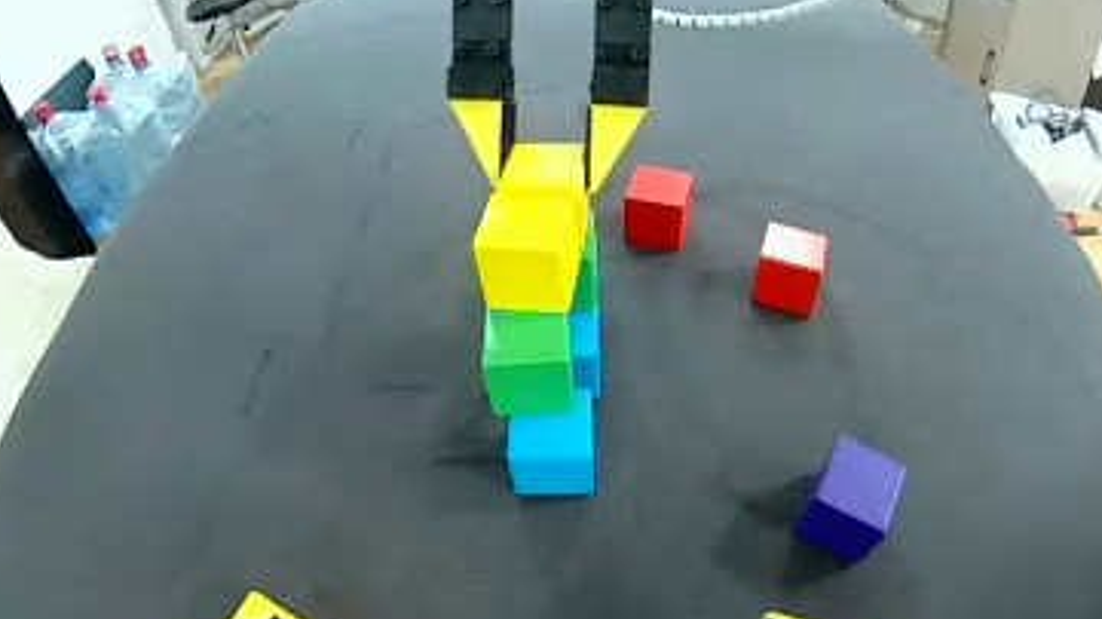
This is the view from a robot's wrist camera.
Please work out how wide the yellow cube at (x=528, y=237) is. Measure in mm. About 33 mm
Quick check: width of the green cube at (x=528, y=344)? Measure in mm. About 30 mm
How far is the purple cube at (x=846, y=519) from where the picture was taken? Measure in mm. About 201 mm
